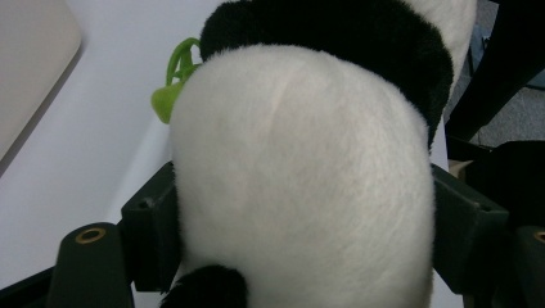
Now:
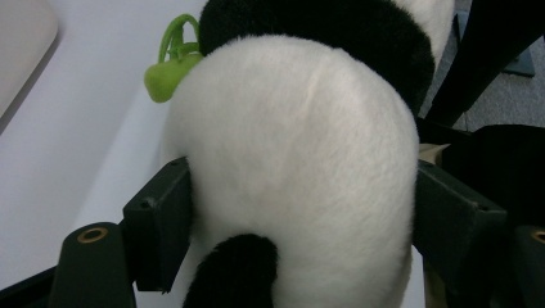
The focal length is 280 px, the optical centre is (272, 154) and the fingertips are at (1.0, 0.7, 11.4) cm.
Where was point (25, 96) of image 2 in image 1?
[46, 108]
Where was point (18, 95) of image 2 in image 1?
[40, 107]
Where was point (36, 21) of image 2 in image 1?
[61, 33]
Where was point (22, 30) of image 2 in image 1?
[47, 42]
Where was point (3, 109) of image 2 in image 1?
[25, 121]
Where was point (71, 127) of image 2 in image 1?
[91, 139]
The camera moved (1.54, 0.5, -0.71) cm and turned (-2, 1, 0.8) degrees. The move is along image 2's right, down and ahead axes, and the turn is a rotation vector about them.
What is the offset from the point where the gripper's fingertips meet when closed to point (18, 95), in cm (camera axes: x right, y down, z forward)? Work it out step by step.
In image 1: (40, 107)
Lens distortion: small
Corrected for the turn = (40, 107) rotated by (2, -1, -0.8) degrees = (29, 99)
Shift in x = 29 − 18 = 11 px
Pixels from centre = 29 − 272 = -243 px
Depth = (focal length × move right − pixels from centre × move ahead) ÷ shift = (280 × 1.54 − (-243) × (-0.71)) ÷ 11 = (431.2 − 172.53) ÷ 11 = 258.67 ÷ 11 = 23.5 cm
Right of the camera ≈ -21.5 cm
Down from the camera ≈ -5.0 cm
From the fingertips = (right, down, depth) − fingertips = (-21.5, -5.0, 23.5) − (1.0, 0.7, 11.4) = (-22.5, -5.7, 12.1) cm
Between the fingers? no
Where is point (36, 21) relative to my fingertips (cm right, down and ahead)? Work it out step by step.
In image 1: (61, 33)
Lens distortion: small
Corrected for the turn = (61, 33) rotated by (2, -1, -0.8) degrees = (48, 23)
Shift in x = 48 − 36 = 12 px
Pixels from centre = 48 − 272 = -224 px
Depth = (focal length × move right − pixels from centre × move ahead) ÷ shift = (280 × 1.54 − (-224) × (-0.71)) ÷ 12 = (431.2 − 159.04) ÷ 12 = 272.16 ÷ 12 = 22.7 cm
Right of the camera ≈ -19.3 cm
Down from the camera ≈ -10.9 cm
From the fingertips = (right, down, depth) − fingertips = (-19.3, -10.9, 22.7) − (1.0, 0.7, 11.4) = (-20.3, -11.6, 11.3) cm
Between the fingers? no
